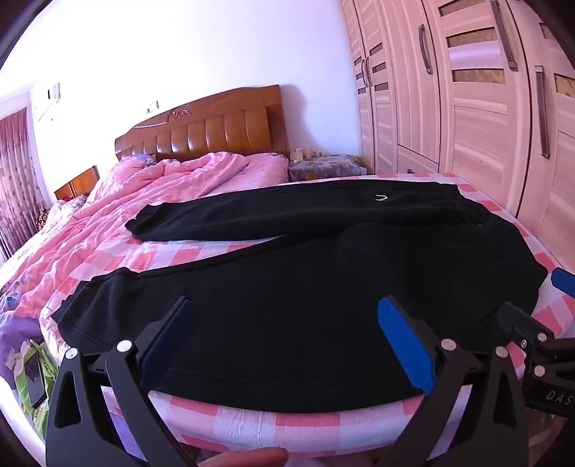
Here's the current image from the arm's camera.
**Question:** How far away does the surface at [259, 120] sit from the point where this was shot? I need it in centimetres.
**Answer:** 151.9 centimetres

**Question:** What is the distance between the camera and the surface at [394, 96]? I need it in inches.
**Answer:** 33.3 inches

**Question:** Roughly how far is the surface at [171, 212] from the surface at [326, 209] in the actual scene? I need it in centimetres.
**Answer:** 45.9 centimetres

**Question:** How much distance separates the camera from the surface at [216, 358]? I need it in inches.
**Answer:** 7.8 inches

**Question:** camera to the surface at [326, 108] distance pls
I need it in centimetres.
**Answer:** 157.5 centimetres

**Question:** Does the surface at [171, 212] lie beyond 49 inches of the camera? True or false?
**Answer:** false

